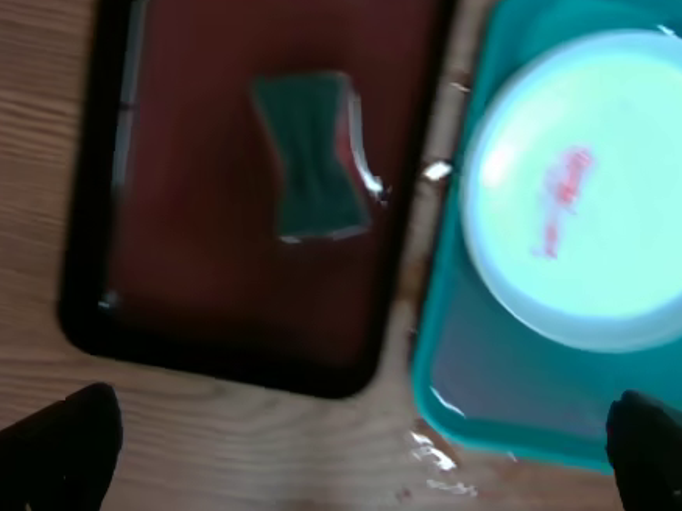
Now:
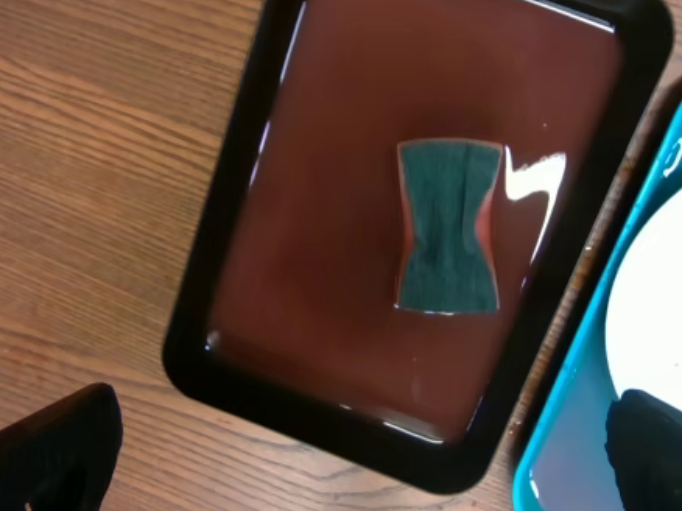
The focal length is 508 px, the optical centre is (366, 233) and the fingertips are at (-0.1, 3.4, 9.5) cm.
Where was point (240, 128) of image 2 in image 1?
[98, 93]
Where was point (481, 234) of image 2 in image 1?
[339, 156]
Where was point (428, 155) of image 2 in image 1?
[281, 92]
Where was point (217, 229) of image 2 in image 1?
[97, 196]
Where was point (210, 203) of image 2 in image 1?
[81, 169]
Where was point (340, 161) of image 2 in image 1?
[202, 112]
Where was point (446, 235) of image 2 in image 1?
[308, 163]
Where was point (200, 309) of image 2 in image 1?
[94, 274]
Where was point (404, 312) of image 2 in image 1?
[288, 245]
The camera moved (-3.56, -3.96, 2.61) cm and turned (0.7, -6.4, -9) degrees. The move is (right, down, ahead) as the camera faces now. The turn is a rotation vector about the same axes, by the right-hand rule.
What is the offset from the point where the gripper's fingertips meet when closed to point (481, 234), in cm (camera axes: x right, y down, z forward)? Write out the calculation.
In image 1: (339, 156)
Lens distortion: small
Corrected for the turn = (339, 156) rotated by (-0.7, 6.4, 9) degrees = (407, 163)
Parallax in x = 407 − 481 = -74 px
Pixels from centre = 407 − 366 = 41 px
Depth = (focal length × move right − pixels from centre × move ahead) / parallax = (508 × (-3.56) − 41 × 2.61) / (-74) = (-1808.48 − 107.01) / (-74) = -1915.49 / (-74) = 25.9 cm
Right of the camera = (x − centre x) × depth / focal length = (481 − 366) × 25.9 / 508 = 5.9 cm
Down from the camera = (y − centre y) × depth / focal length = (234 − 233) × 25.9 / 508 = 0.1 cm
Offset = (right, down, depth) − fingertips = (5.9, 0.1, 25.9) − (-0.1, 3.4, 9.5) = (6.0, -3.3, 16.4) cm
If I closed now, would that point be between the fingertips? no
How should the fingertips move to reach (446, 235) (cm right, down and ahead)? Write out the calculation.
In image 1: (308, 163)
Lens distortion: small
Corrected for the turn = (308, 163) rotated by (-0.7, 6.4, 9) degrees = (376, 166)
Parallax in x = 376 − 446 = -70 px
Pixels from centre = 376 − 366 = 10 px
Depth = (focal length × move right − pixels from centre × move ahead) / parallax = (508 × (-3.56) − 10 × 2.61) / (-70) = (-1808.48 − 26.1) / (-70) = -1834.58 / (-70) = 26.2 cm
Right of the camera = (x − centre x) × depth / focal length = (446 − 366) × 26.2 / 508 = 4.1 cm
Down from the camera = (y − centre y) × depth / focal length = (235 − 233) × 26.2 / 508 = 0.1 cm
Offset = (right, down, depth) − fingertips = (4.1, 0.1, 26.2) − (-0.1, 3.4, 9.5) = (4.2, -3.3, 16.7) cm
If I closed now, would that point be between the fingertips? no
